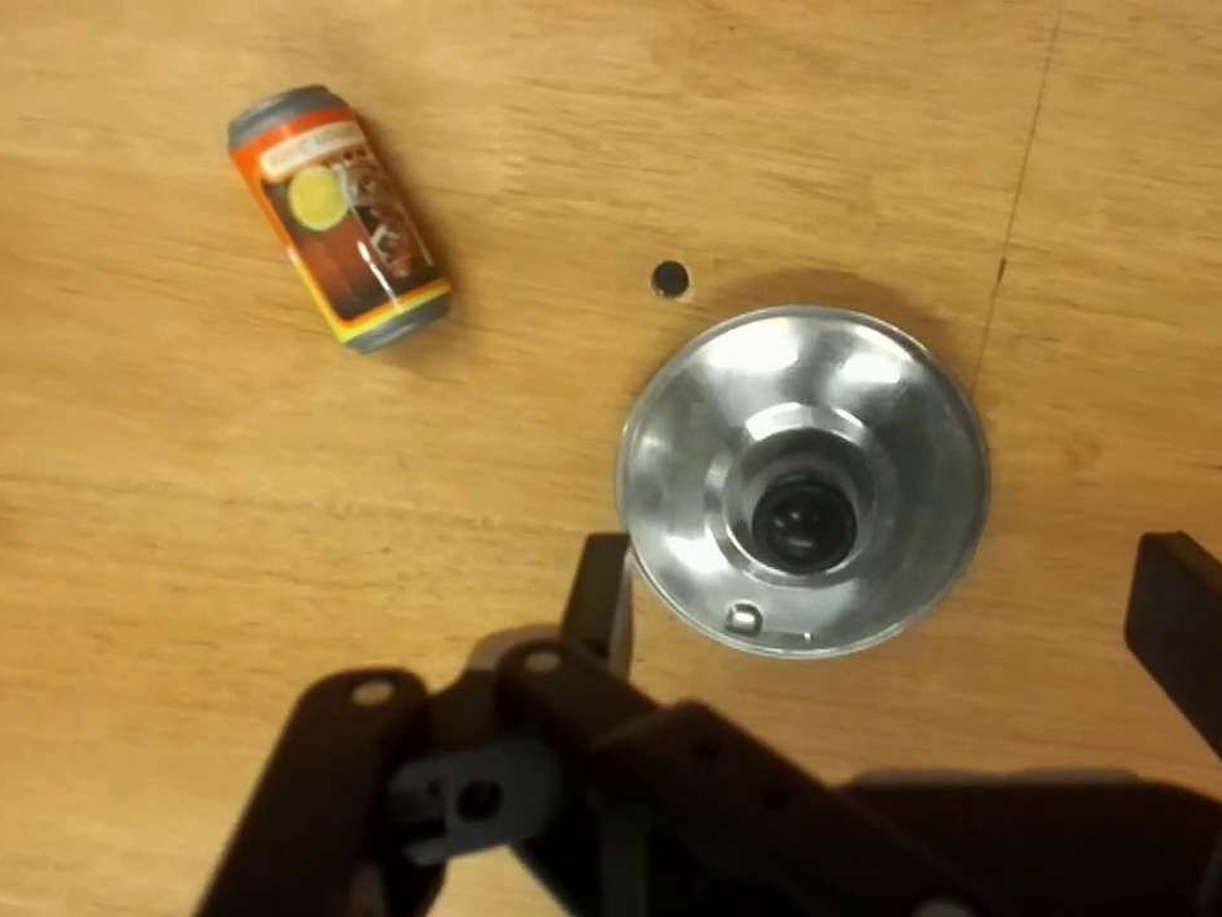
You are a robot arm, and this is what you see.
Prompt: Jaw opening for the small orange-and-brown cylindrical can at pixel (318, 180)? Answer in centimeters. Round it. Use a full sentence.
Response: The real width of the small orange-and-brown cylindrical can at pixel (318, 180) is roughly 3 centimeters.

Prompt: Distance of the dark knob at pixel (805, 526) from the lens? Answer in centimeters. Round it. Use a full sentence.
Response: Seen from the camera, the dark knob at pixel (805, 526) lies at a depth of 22 centimeters.

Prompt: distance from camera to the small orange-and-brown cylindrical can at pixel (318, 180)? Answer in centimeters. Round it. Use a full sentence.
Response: From the viewpoint of this photo, the small orange-and-brown cylindrical can at pixel (318, 180) is 20 centimeters away.

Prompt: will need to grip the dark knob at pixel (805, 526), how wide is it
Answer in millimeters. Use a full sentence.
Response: The width across the dark knob at pixel (805, 526) works out to 25 millimeters.

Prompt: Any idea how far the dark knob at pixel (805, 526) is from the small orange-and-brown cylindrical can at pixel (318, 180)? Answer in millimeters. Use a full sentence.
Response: In the real scene, the dark knob at pixel (805, 526) and the small orange-and-brown cylindrical can at pixel (318, 180) are separated by 133 millimeters, point to point.

